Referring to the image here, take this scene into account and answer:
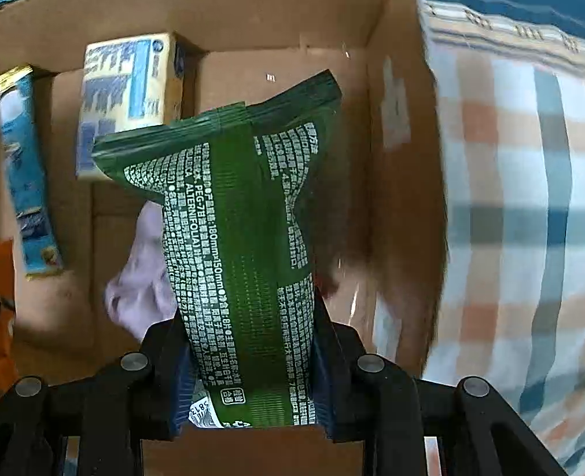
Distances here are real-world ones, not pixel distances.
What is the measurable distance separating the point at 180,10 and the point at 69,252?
19.4 cm

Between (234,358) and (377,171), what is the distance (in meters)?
0.155

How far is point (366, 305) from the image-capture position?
22.8 cm

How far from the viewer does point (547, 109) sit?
215mm

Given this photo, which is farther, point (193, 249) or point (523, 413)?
point (523, 413)

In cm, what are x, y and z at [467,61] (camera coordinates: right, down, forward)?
(13.2, -12.3, 21.5)

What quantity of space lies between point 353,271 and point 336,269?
0.012 m

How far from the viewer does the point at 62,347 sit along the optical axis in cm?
24.3

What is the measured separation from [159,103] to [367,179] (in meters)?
0.136

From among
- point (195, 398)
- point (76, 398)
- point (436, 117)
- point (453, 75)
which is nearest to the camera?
point (76, 398)

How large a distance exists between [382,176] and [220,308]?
14.3cm

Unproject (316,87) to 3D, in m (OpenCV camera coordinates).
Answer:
(0.008, -0.046, 0.105)

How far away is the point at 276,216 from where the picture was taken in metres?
0.085

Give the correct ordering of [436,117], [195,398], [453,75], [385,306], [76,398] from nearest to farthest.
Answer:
[76,398], [195,398], [436,117], [385,306], [453,75]

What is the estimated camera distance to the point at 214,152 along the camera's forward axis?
0.086 metres

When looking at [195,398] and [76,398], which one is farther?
[195,398]

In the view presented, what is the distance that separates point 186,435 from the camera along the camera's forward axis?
17.4 cm

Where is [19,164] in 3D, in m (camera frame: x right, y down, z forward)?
(-0.197, -0.050, 0.201)

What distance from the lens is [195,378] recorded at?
8.7cm

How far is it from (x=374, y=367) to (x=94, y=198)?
9.22 inches

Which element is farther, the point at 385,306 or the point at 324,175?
the point at 324,175

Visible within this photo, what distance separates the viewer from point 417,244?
0.491ft

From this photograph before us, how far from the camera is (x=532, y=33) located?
20.8cm
